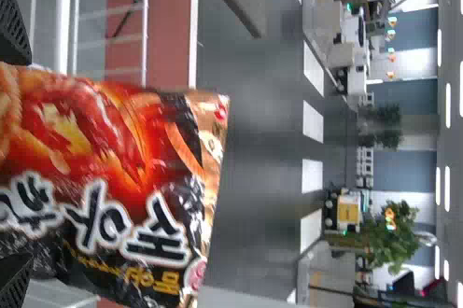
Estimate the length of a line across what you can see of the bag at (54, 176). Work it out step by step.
Actual size ~ 13.3 cm
Opposite edges: (39, 275), (71, 76)
Size in the image = sqrt((71 - 39)**2 + (275 - 76)**2) = 202 px
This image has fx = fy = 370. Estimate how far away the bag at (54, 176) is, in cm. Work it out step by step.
Distance = focal length * actual size / size in the image = 370 * 13.3 / 202 = 24.4 cm
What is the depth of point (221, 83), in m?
2.96
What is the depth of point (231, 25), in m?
3.10
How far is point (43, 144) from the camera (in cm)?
23.5
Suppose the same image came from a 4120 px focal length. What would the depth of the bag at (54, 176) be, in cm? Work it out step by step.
Distance = focal length * actual size / size in the image = 4120 * 13.3 / 202 = 271.3 cm
